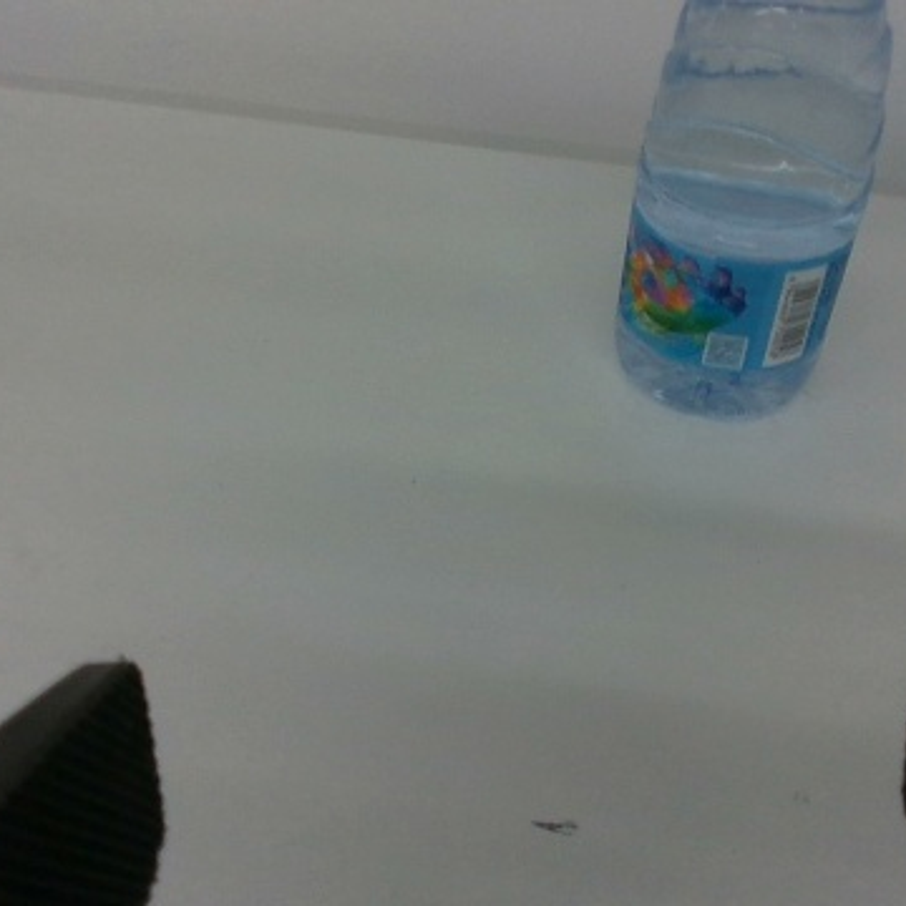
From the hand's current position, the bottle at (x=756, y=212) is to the right.
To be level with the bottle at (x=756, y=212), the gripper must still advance 24.0 centimeters.
